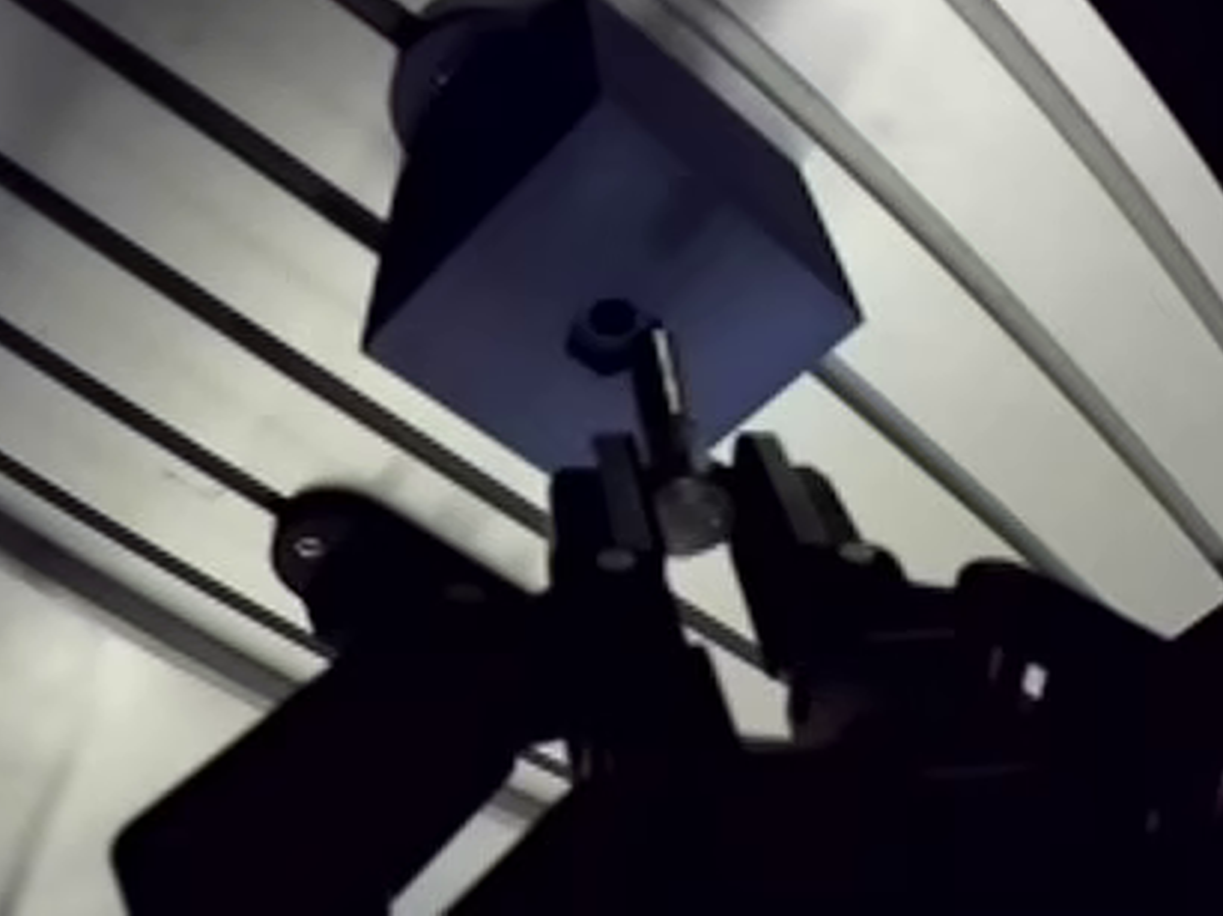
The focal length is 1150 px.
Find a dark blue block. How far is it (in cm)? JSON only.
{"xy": [592, 192], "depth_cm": 21.2}
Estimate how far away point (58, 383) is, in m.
0.333
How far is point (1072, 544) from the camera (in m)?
0.358
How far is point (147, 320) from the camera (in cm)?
31.9
